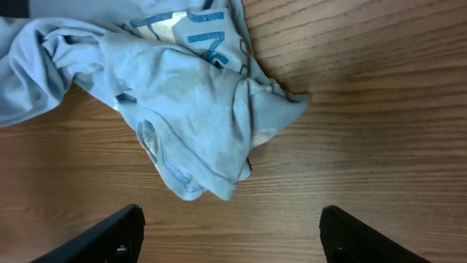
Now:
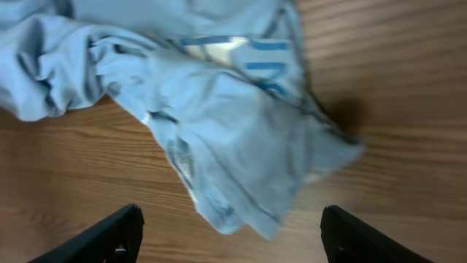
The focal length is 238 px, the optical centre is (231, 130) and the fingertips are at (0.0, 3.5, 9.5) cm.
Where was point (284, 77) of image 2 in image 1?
[223, 45]
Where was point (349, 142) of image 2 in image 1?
[291, 101]
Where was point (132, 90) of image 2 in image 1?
[98, 78]
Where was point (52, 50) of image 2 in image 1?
[7, 50]
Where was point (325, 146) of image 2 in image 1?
[268, 107]
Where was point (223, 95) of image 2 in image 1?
[169, 70]
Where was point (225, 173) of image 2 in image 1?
[180, 144]
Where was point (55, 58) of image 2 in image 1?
[10, 58]
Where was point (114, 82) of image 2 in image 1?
[79, 73]
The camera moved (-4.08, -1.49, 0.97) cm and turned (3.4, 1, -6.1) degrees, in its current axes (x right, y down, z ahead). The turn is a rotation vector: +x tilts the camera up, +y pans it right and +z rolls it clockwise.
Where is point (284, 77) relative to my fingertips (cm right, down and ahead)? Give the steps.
In image 1: (223, 45)
Lens distortion: small
Corrected for the turn = (223, 45) rotated by (-3.4, -1, 6.1) degrees = (227, 60)
Parallax in x = 227 − 284 = -57 px
Pixels from centre = 227 − 231 = -4 px
Depth = (focal length × move right − pixels from centre × move ahead) ÷ parallax = (238 × (-4.08) − (-4) × 0.97) ÷ (-57) = (-971.04 − (-3.88)) ÷ (-57) = -967.16 ÷ (-57) = 17.0 cm
Right of the camera = (x − centre x) × depth ÷ focal length = (284 − 231) × 17.0 ÷ 238 = 3.8 cm
Down from the camera = (y − centre y) × depth ÷ focal length = (77 − 130) × 17.0 ÷ 238 = -3.8 cm
From the fingertips = (right, down, depth) − fingertips = (3.8, -3.8, 17.0) − (0.0, 3.5, 9.5) = (3.8, -7.3, 7.5) cm
Between the fingers? no
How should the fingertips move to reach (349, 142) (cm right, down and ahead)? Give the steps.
In image 1: (291, 101)
Lens distortion: small
Corrected for the turn = (291, 101) rotated by (-3.4, -1, 6.1) degrees = (288, 122)
Parallax in x = 288 − 349 = -61 px
Pixels from centre = 288 − 231 = 57 px
Depth = (focal length × move right − pixels from centre × move ahead) ÷ parallax = (238 × (-4.08) − 57 × 0.97) ÷ (-61) = (-971.04 − 55.29) ÷ (-61) = -1026.33 ÷ (-61) = 16.8 cm
Right of the camera = (x − centre x) × depth ÷ focal length = (349 − 231) × 16.8 ÷ 238 = 8.3 cm
Down from the camera = (y − centre y) × depth ÷ focal length = (142 − 130) × 16.8 ÷ 238 = 0.8 cm
From the fingertips = (right, down, depth) − fingertips = (8.3, 0.8, 16.8) − (0.0, 3.5, 9.5) = (8.3, -2.7, 7.3) cm
Between the fingers? no
